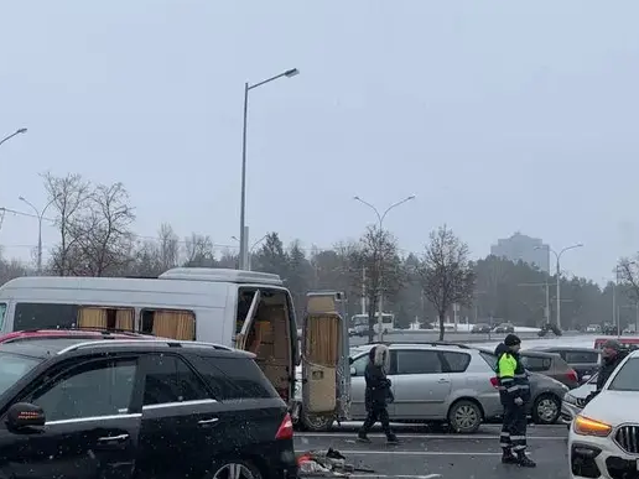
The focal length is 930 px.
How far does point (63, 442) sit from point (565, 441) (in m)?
11.5

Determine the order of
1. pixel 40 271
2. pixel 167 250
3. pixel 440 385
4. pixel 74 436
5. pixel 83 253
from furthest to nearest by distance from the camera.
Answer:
pixel 167 250 → pixel 40 271 → pixel 83 253 → pixel 440 385 → pixel 74 436

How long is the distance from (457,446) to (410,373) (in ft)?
7.82

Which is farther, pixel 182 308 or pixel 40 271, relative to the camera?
pixel 40 271

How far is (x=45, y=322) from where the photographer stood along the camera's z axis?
14808 millimetres

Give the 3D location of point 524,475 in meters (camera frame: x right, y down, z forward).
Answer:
(2.52, 2.95, 12.00)

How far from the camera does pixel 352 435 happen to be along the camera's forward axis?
16.7m

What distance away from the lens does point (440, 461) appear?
13361 millimetres

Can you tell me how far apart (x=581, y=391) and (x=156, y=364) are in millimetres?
7837

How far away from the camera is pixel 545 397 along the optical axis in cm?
1952

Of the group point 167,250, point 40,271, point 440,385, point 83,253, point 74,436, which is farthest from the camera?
point 167,250

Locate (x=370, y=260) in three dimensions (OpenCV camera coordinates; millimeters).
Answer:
(2623, 1135, 50060)

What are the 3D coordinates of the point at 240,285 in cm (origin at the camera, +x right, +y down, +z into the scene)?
(-120, 70, 1415)

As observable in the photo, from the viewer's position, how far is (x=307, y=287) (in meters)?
78.7

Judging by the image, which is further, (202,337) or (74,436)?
(202,337)

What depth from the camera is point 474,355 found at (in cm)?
1816

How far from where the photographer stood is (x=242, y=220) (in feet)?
96.9

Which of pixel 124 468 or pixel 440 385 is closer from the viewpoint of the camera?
pixel 124 468

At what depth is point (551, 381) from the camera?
774 inches

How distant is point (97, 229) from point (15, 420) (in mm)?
33481

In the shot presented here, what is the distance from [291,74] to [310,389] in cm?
1427

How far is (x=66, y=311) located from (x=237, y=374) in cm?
729

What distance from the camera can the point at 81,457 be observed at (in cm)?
678
